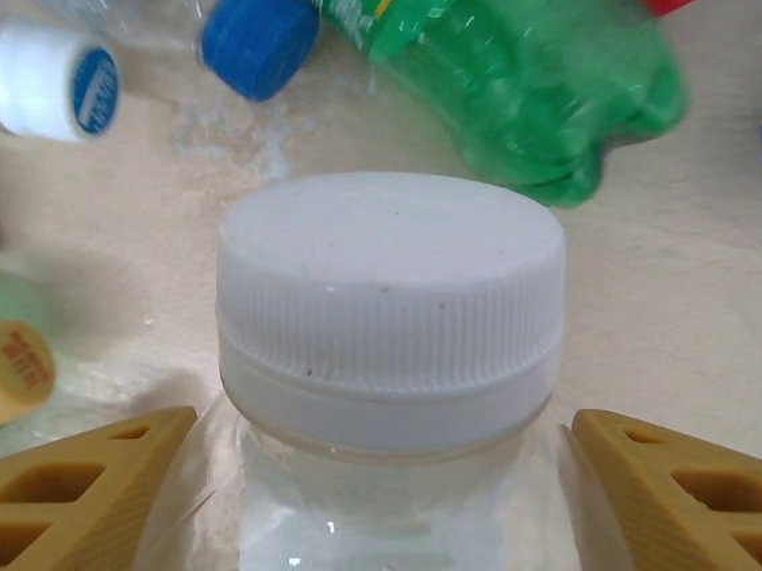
Based on the photo, which is closer to the gripper's fingertips: the white cap located at (389,301) or the orange cap located at (4,365)? -> The white cap.
Should the gripper move up or down in the image if it needs to get closer to the green plastic bottle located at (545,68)? -> Up.
Please say which way the green plastic bottle must be moved horizontally for it to be centred in this photo. -> Left.
compared to the green plastic bottle, is the white cap located at (389,301) farther from or closer to the camera? -> Closer.
